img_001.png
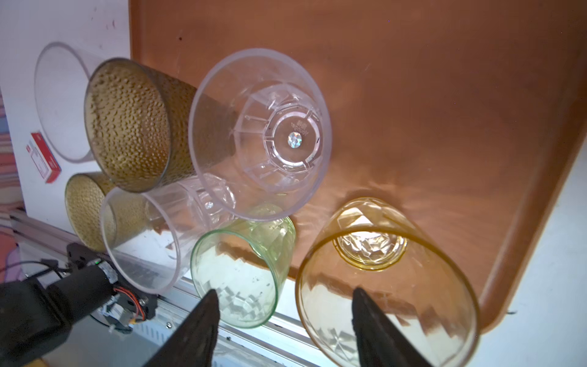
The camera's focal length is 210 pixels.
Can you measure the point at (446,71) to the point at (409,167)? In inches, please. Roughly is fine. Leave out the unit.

3

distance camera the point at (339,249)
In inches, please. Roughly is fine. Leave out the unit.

7

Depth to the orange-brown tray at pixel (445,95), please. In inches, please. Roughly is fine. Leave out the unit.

6

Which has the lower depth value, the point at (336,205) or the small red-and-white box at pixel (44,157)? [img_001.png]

point at (336,205)

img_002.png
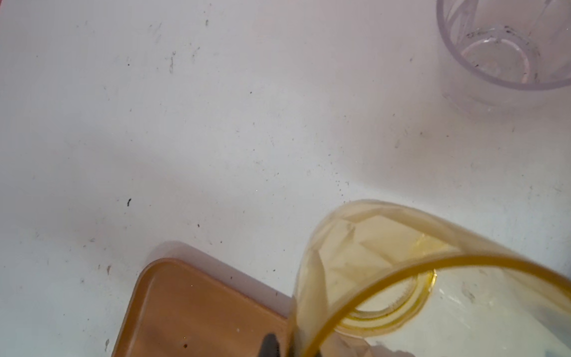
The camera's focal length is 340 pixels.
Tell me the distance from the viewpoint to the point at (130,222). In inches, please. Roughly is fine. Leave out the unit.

13

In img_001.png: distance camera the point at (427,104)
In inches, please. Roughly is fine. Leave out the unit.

6

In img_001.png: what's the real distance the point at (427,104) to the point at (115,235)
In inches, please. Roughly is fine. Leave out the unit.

11

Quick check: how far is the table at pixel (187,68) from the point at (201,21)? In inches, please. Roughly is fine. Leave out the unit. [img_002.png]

2

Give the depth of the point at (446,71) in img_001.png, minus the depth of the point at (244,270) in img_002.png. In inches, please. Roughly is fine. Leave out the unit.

-5

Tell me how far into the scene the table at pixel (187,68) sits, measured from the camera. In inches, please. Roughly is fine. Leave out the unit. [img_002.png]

13

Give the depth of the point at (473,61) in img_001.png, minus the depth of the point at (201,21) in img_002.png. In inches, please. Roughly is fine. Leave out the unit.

-7

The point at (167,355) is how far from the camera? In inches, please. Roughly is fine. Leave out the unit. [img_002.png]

12

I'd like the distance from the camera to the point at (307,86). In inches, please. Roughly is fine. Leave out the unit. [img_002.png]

11

